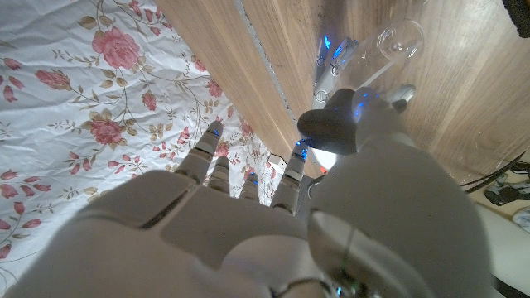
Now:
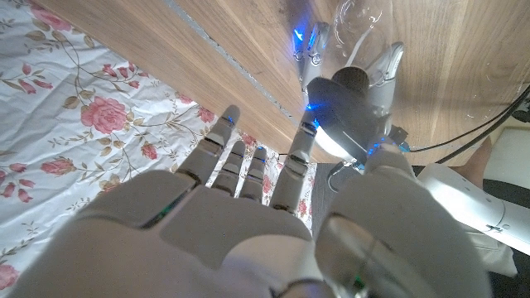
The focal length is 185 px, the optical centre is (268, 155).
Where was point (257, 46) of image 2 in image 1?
[286, 40]
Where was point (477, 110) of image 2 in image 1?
[459, 172]
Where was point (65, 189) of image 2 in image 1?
[53, 105]
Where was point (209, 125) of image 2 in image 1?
[214, 100]
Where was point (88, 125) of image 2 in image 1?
[97, 51]
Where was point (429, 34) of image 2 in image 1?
[440, 86]
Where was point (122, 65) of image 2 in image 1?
[149, 8]
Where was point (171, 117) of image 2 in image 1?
[180, 77]
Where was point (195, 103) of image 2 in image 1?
[208, 74]
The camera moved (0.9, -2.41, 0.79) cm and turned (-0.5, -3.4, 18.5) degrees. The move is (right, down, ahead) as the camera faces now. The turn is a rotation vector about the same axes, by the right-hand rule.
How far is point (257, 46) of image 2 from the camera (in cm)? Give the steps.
Same point in image 1: (286, 40)
Lens distortion: small, but non-square pixels can throw off triangulation
Estimated depth ≈ 34.2 cm
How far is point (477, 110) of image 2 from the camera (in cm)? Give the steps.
Same point in image 1: (459, 172)
Lens distortion: small
Without the rotation = (459, 172) rotated by (0.5, 3.4, -18.5) degrees = (478, 104)
Disparity in y = 104 − 110 = -6 px, too small to triangulate
Estimated depth ≈ 39.7 cm
